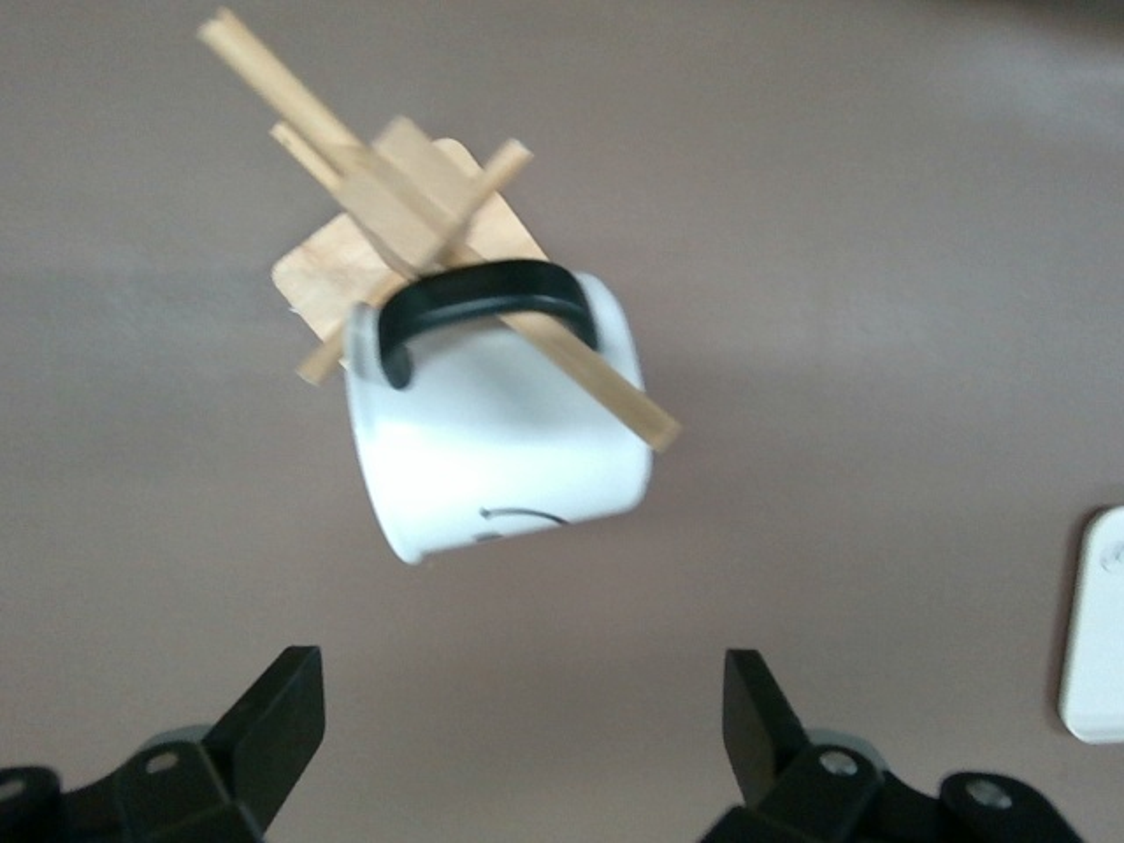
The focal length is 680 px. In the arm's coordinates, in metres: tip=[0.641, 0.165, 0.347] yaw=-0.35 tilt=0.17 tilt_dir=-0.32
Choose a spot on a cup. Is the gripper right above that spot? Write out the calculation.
Cup: pixel (482, 446)
Where the gripper would land: (477, 475)
Offset right in the picture: about -0.006 m
Offset up in the picture: about 0.052 m
Picture right, in the arm's axes = (cos(yaw), sin(yaw)) = (cos(-0.35), sin(-0.35)) = (0.939, -0.343)
Picture up, in the arm's axes = (-sin(yaw), cos(yaw)) = (0.343, 0.939)
Move = offset right * picture right + offset up * picture up = -0.006 * (0.939, -0.343) + 0.052 * (0.343, 0.939) = (0.012, 0.051) m
Target = tip + move = (0.641, 0.165) + (0.012, 0.051) = (0.653, 0.216) m
Length of the move = sqrt(0.012^2 + 0.051^2) = 0.052 m
Lined up (within 0.02 m)? 0.052 >= 0.02, so no
